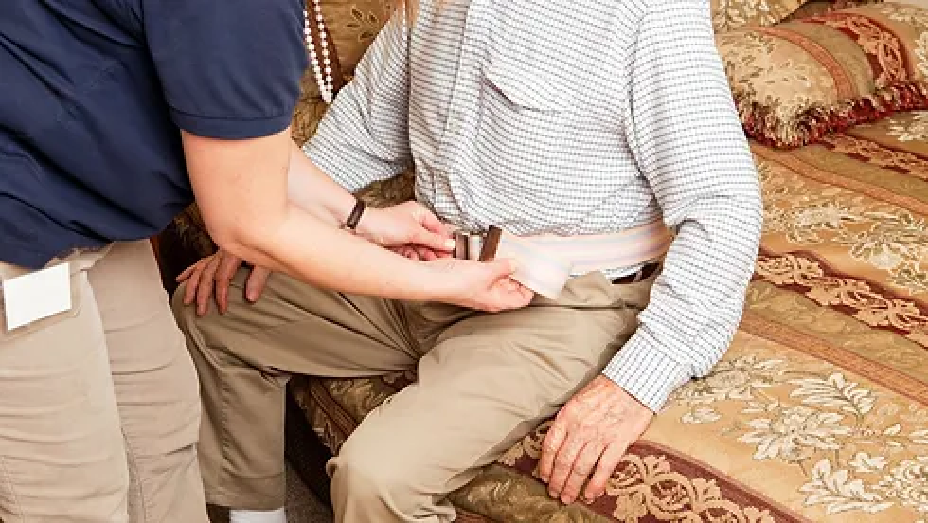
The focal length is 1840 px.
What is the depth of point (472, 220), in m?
2.421
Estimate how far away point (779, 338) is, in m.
2.414
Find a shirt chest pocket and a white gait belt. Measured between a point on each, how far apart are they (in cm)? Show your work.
Shirt chest pocket: at (525, 126), depth ≈ 234.7 cm
White gait belt: at (565, 252), depth ≈ 237.1 cm
Difference across the image ≈ 17.0 cm
Depth difference = 237.1 − 234.7 = 2.4 cm
Distance = √(difference across the image² + depth difference²) = √(17.0² + 2.4²) = 17.2 cm
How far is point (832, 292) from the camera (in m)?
2.541
